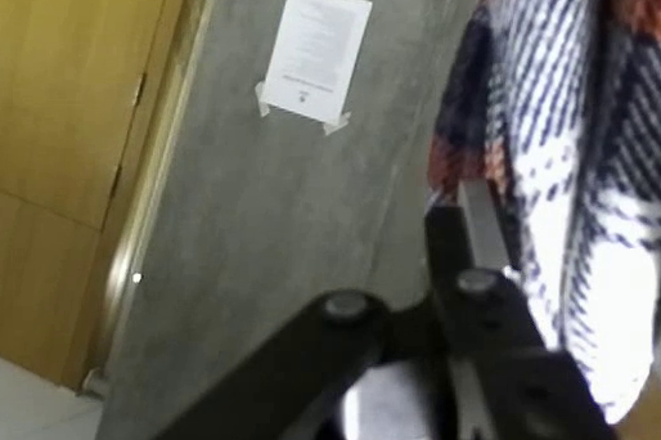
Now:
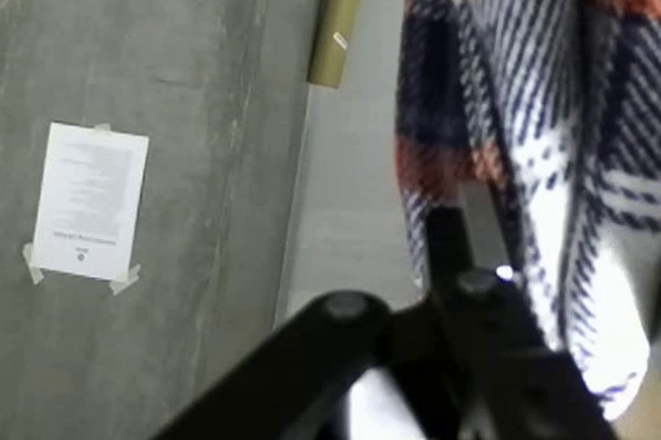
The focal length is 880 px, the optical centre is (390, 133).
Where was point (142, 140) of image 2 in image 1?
[366, 4]
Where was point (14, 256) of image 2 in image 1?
[248, 91]
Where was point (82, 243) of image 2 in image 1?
[305, 88]
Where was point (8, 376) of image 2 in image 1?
[231, 191]
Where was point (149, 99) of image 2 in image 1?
out of view
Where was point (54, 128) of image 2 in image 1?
out of view
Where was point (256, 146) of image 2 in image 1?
hidden
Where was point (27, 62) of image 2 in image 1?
out of view
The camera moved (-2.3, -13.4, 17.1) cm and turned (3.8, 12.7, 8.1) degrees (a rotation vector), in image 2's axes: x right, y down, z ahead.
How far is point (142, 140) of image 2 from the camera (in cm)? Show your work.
Match in image 1: (366, 4)
Lens distortion: small
Corrected for the turn = (366, 4) rotated by (-3.8, -12.7, -8.1) degrees = (153, 79)
Disparity in y = 79 − 140 = -61 px
Pixels from centre = 79 − 133 = -54 px
Depth = (focal length × move down − pixels from centre × move ahead) ÷ disparity = (880 × (-13.4) − (-54) × 17.1) ÷ (-61) = (-11792 − (-923.4)) ÷ (-61) = -10868.6 ÷ (-61) = 178.2 cm
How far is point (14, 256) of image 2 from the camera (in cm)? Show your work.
Match in image 1: (248, 91)
Lens distortion: small
Corrected for the turn = (248, 91) rotated by (-3.8, -12.7, -8.1) degrees = (37, 185)
Disparity in y = 185 − 256 = -71 px
Pixels from centre = 185 − 133 = 52 px
Depth = (focal length × move down − pixels from centre × move ahead) ÷ disparity = (880 × (-13.4) − 52 × 17.1) ÷ (-71) = (-11792 − 889.2) ÷ (-71) = -12681.2 ÷ (-71) = 178.6 cm
